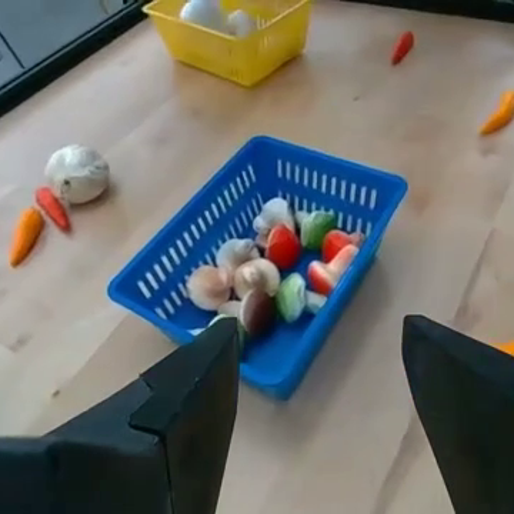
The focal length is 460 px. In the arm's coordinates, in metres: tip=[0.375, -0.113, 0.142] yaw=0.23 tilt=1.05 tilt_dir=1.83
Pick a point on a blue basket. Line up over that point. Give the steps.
Blue basket: pixel (173, 279)
Spot straight below the gripper: (313, 498)
Gap right in the image: about -0.081 m
Gap up in the image: about 0.120 m
Image right, in the arm's axes = (cos(yaw), sin(yaw)) = (cos(0.23), sin(0.23)) = (0.974, 0.228)
Image up, in the arm's axes = (-sin(yaw), cos(yaw)) = (-0.228, 0.974)
Move = gap right * image right + gap up * image up = -0.081 * (0.974, 0.228) + 0.120 * (-0.228, 0.974) = (-0.106, 0.098) m
New position = tip + move = (0.375, -0.113) + (-0.106, 0.098) = (0.269, -0.015) m
Distance to move = sqrt((-0.106)^2 + 0.098^2) = 0.144 m
Lined up before moving (within 0.02 m)? 0.144 >= 0.02, so no
